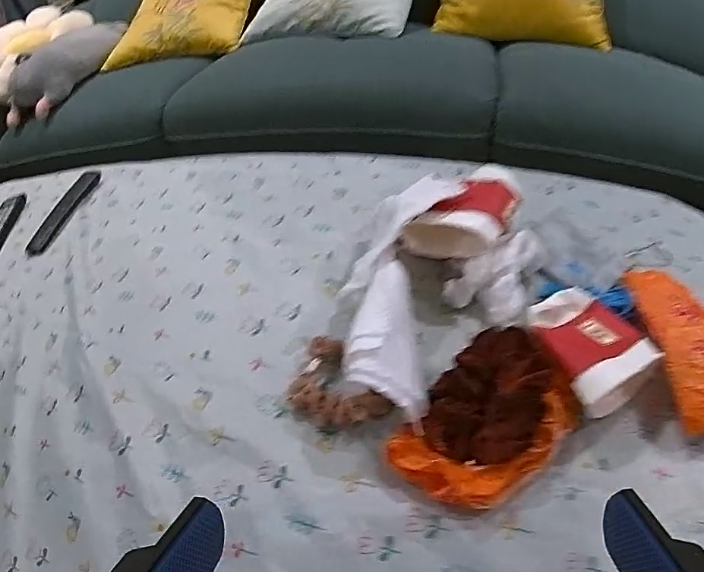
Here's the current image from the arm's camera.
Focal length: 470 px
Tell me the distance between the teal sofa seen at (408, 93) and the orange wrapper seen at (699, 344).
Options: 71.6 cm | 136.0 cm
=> 71.6 cm
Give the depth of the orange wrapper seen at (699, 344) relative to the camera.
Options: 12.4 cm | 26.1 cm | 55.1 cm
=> 26.1 cm
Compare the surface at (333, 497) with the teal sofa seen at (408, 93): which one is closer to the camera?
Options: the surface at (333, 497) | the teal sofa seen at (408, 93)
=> the surface at (333, 497)
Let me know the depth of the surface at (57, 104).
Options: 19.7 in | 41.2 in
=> 41.2 in
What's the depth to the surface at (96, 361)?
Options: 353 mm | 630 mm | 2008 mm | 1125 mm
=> 353 mm
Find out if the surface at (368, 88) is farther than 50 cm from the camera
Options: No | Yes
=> Yes
